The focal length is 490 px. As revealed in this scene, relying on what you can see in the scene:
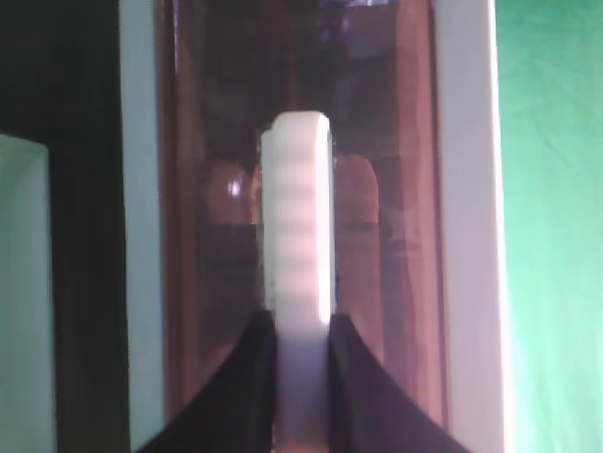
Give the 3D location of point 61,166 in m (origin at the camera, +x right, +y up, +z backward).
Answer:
(-0.077, 0.019, -0.159)

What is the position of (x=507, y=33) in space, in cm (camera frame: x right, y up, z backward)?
(14.0, 13.1, -33.1)

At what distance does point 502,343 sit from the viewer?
13.4cm

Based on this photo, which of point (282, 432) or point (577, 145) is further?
point (577, 145)

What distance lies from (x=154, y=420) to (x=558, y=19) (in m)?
0.34

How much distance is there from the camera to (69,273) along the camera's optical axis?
0.16 metres

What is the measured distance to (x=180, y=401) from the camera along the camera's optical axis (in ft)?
0.48

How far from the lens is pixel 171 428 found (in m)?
0.07

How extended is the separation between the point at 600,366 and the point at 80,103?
351 millimetres

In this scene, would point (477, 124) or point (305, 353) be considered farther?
point (477, 124)

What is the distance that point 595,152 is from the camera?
0.33m

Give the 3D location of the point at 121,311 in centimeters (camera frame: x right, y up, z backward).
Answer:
(-5.6, -2.7, -15.7)

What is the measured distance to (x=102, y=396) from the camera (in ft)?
0.52

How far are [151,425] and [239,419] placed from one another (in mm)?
86

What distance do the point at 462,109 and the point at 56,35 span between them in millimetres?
132

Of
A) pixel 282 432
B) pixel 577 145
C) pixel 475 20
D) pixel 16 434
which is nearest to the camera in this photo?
pixel 282 432

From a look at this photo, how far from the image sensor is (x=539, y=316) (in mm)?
339

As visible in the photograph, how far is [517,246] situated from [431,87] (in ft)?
0.78

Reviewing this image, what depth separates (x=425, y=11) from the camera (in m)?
0.14

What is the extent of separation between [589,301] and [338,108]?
272 mm

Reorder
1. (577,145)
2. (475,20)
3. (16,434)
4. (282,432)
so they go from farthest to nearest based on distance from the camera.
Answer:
1. (577,145)
2. (16,434)
3. (475,20)
4. (282,432)

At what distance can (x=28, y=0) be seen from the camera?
161 mm
